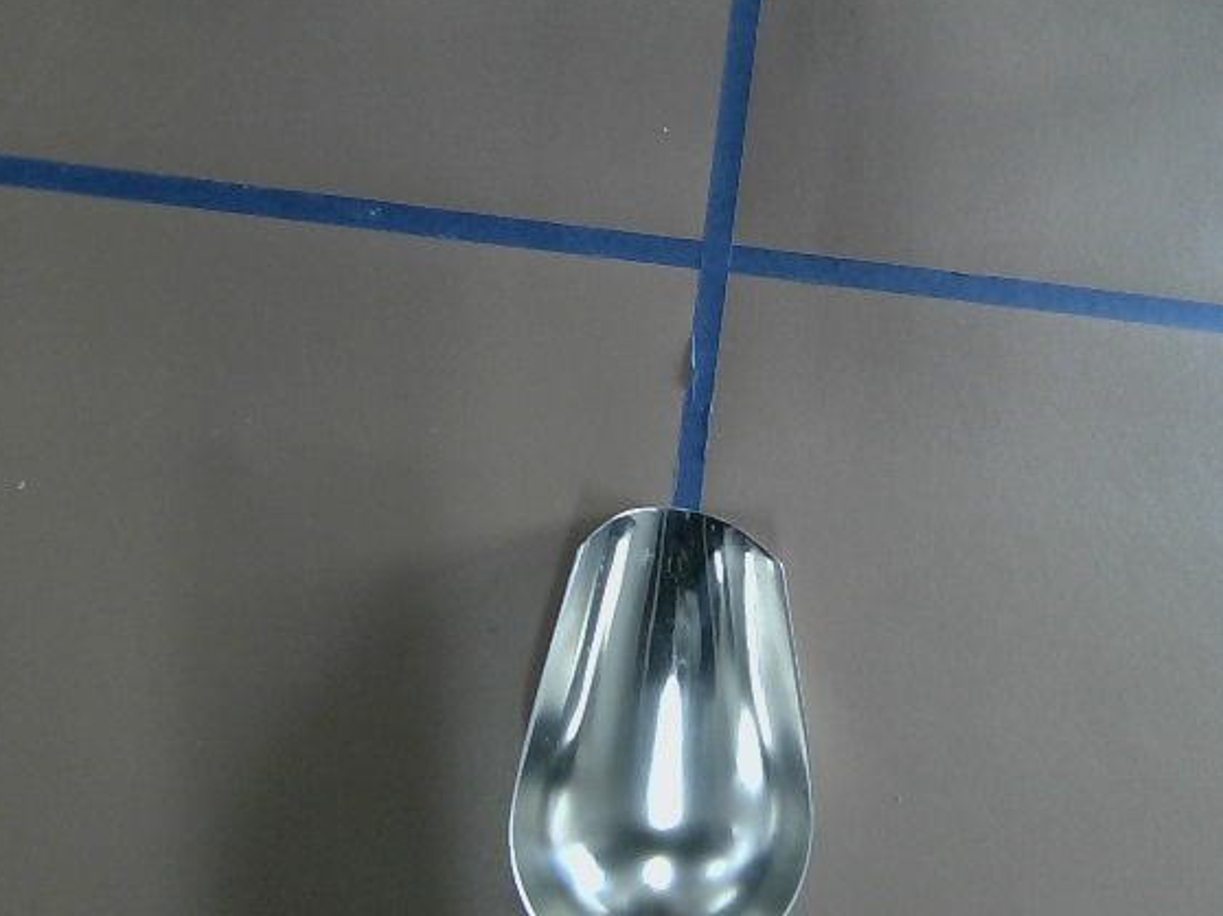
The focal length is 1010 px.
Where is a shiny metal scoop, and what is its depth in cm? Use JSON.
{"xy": [660, 827], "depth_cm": 33.0}
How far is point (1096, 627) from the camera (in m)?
0.365
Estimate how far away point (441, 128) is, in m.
0.343
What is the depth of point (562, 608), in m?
0.334
